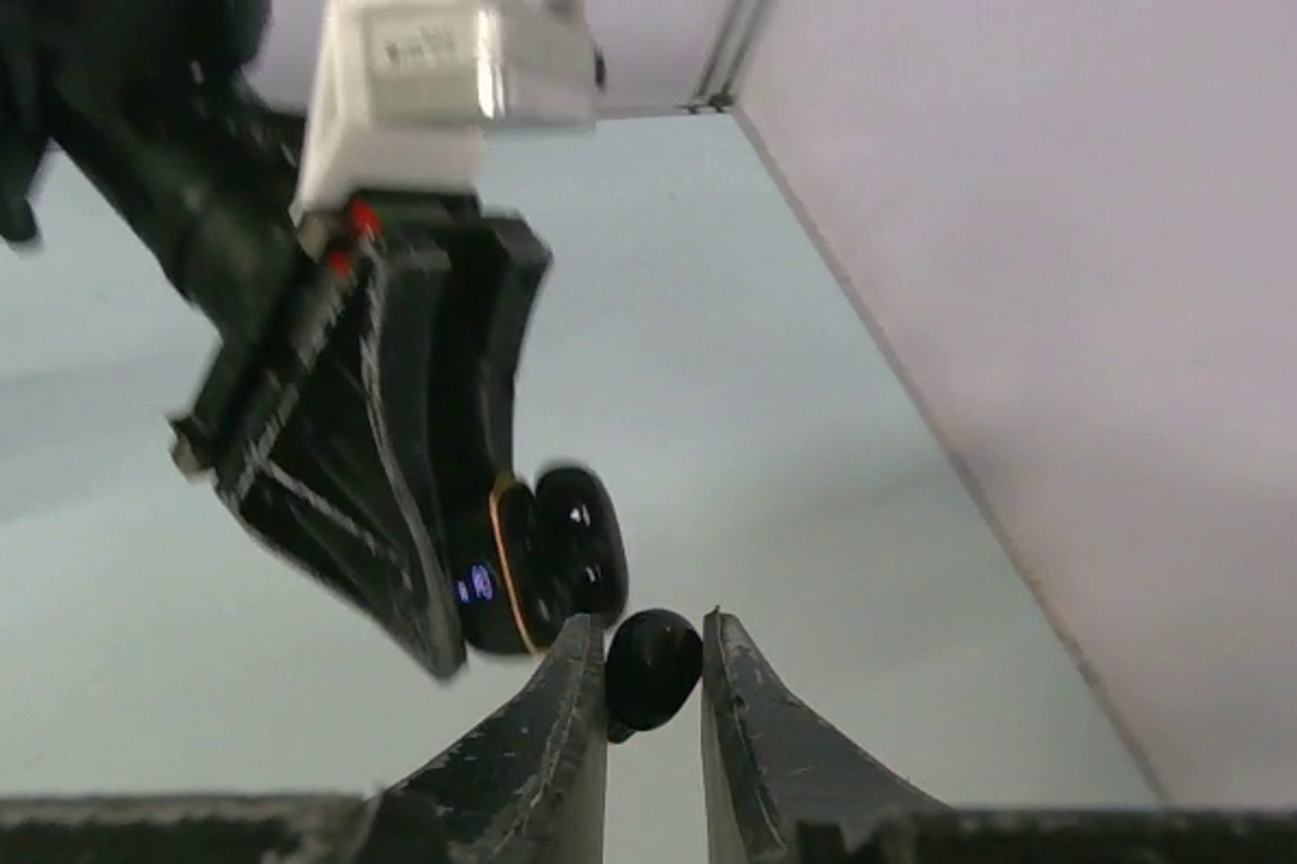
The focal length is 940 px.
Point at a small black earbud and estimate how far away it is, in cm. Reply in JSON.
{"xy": [656, 651], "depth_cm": 13.9}
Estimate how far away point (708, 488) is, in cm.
66.2
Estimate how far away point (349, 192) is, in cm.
23.1
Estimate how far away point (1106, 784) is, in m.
0.644
